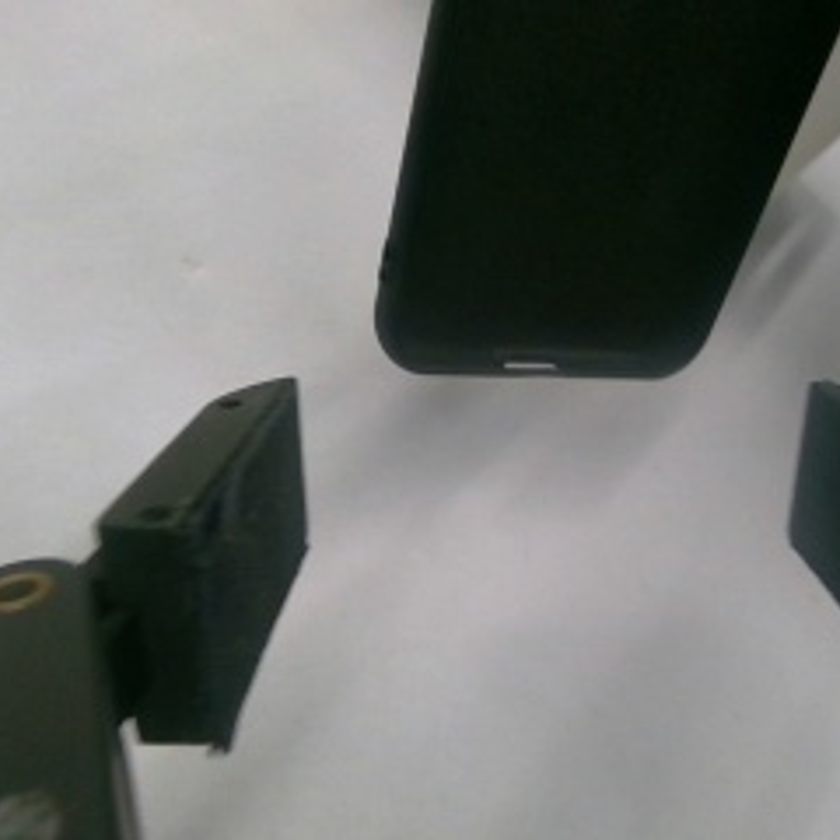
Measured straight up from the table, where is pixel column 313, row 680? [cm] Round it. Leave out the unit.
0

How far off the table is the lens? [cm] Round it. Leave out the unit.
17

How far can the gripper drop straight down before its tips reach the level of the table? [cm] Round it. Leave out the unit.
8

